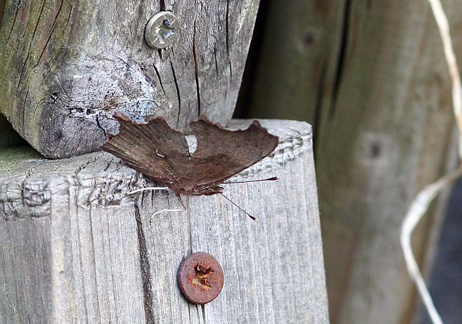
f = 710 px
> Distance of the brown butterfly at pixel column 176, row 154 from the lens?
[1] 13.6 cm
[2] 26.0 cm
1
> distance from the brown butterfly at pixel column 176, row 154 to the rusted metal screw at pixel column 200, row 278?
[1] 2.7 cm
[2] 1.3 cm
1
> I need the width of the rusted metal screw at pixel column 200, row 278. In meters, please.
0.011 m
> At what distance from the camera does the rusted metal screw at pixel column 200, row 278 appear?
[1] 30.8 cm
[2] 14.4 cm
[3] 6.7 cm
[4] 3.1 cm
2
